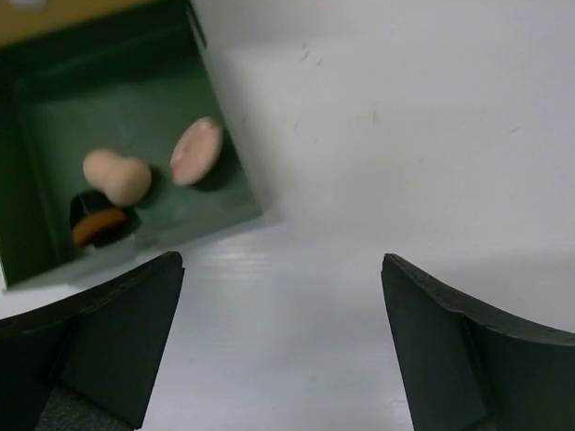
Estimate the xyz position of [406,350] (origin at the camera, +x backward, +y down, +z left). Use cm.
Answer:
(-11.6, 4.3, -3.8)

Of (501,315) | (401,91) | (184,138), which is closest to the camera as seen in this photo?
(501,315)

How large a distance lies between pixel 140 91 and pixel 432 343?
33.1cm

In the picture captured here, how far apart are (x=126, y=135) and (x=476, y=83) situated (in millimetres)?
320

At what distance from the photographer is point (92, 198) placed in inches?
11.73

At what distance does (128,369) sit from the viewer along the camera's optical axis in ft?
0.340

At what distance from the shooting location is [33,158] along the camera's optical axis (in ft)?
1.072

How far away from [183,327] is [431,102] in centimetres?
29.0

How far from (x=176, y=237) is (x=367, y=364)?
0.599ft

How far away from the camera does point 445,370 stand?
8.6cm

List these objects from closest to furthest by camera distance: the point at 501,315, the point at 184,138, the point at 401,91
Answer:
1. the point at 501,315
2. the point at 184,138
3. the point at 401,91

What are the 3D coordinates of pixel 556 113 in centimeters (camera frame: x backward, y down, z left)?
(-31.6, -9.1, -24.0)

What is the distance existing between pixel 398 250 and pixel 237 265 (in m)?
0.136

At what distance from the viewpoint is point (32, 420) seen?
0.229 feet

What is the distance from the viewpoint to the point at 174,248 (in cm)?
31.4

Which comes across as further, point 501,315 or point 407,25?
point 407,25

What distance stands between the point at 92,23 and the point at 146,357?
27.2 centimetres

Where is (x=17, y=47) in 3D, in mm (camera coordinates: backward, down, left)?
(-280, -128, 206)

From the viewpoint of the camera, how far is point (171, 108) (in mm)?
331

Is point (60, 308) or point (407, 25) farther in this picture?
point (407, 25)

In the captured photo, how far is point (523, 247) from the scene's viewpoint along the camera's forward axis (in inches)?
11.81

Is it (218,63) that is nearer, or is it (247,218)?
(247,218)

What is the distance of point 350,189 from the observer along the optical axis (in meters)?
0.314
